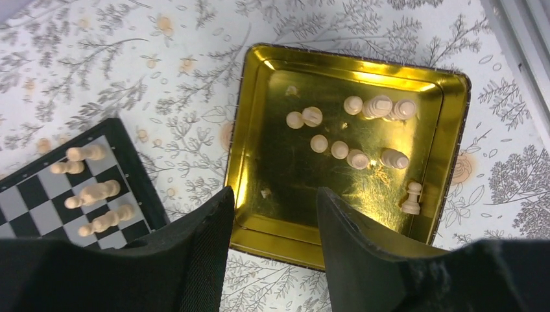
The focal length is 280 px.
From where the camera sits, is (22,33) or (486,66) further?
(22,33)

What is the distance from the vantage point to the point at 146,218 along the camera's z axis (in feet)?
0.950

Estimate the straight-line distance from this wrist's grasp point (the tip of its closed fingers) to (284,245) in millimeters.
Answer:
129

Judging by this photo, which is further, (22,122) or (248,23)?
(22,122)

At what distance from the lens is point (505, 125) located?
0.243 m

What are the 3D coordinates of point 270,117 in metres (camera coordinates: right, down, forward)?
(-0.007, -0.040, 0.272)

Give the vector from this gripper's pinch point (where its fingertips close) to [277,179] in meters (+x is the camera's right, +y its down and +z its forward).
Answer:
(0.001, 0.002, 0.128)

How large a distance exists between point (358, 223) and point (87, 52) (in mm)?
337

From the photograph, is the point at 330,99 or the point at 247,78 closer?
the point at 247,78

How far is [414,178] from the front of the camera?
0.257 metres

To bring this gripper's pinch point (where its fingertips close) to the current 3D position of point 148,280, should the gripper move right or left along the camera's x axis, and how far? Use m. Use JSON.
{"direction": "left", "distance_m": 0.023}

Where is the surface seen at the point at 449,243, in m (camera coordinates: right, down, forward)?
(0.161, 0.079, 0.262)

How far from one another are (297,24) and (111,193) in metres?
0.246

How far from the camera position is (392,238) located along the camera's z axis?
0.265ft

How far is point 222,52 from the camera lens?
0.903 ft

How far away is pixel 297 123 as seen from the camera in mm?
257

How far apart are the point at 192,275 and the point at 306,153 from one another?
206 mm

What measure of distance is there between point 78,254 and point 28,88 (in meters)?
0.388

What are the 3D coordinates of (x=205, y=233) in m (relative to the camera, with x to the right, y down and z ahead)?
(-0.023, 0.023, 0.088)

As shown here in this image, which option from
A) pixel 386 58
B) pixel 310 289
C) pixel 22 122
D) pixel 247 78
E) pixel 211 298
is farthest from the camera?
pixel 22 122

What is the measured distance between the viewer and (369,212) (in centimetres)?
26.8

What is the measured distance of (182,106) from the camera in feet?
0.944

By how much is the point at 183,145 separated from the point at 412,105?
0.713ft

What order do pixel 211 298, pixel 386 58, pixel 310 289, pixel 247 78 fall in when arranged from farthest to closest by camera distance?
pixel 310 289, pixel 386 58, pixel 247 78, pixel 211 298

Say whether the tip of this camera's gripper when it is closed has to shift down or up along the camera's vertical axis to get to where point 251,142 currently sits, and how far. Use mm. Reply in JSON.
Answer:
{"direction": "up", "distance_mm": 34}

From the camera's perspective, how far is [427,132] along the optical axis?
0.825ft

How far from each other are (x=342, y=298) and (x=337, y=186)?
18.6cm
